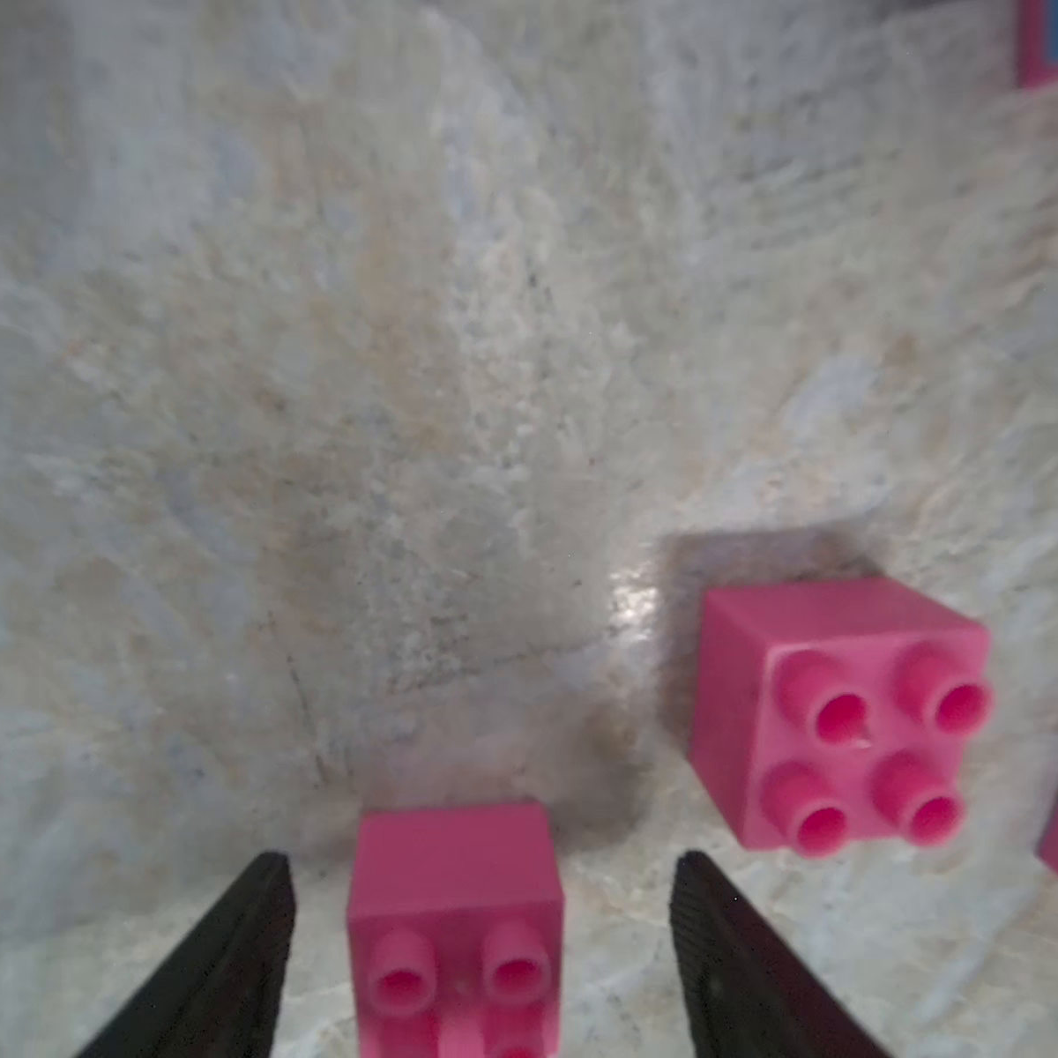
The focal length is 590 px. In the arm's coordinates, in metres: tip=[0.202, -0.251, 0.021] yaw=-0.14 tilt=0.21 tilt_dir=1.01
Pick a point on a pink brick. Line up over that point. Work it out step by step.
Pink brick: at (456, 924)
Spot straight below the gripper: (485, 874)
Gap right in the image ≈ -0.005 m
Gap up in the image ≈ 0.002 m
Image right, in the arm's axes = (cos(yaw), sin(yaw)) = (cos(-0.14), sin(-0.14)) = (0.990, -0.140)
Image up, in the arm's axes = (-sin(yaw), cos(yaw)) = (0.140, 0.990)
Move = gap right × image right + gap up × image up = -0.005 × (0.990, -0.140) + 0.002 × (0.140, 0.990) = (-0.005, 0.003) m
New position = tip + move = (0.202, -0.251) + (-0.005, 0.003) = (0.197, -0.248) m
Distance to move = √((-0.005)² + 0.003²) = 0.006 m
Lined up before moving (within 0.02 m)? 0.006 < 0.02, so yes
